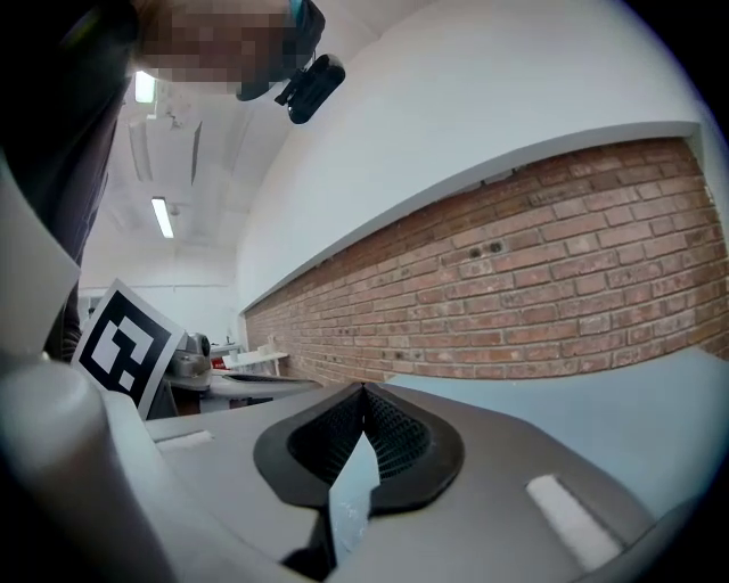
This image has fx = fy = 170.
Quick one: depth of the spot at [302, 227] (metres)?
1.058
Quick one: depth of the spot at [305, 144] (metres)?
1.086
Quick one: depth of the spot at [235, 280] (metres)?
3.516
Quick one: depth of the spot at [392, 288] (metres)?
0.753
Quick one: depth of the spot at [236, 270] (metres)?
3.464
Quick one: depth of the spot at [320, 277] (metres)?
1.157
